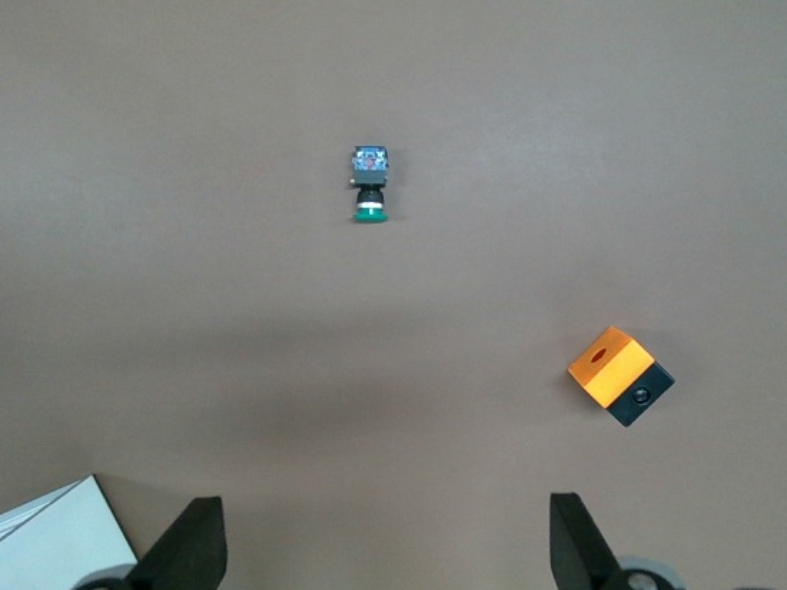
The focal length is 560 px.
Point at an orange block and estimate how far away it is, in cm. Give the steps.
Position in the image: (613, 364)
Edges: (585, 390), (634, 341)
Apparent size = √((634 − 585)² + (390 − 341)²) = 69 px
True size ≈ 6.9 cm
Distance = focal length × true size ÷ apparent size = 560 × 6.9 ÷ 69 = 56.0 cm
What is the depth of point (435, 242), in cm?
62.4
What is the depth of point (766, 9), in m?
0.58
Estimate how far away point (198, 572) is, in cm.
13.4
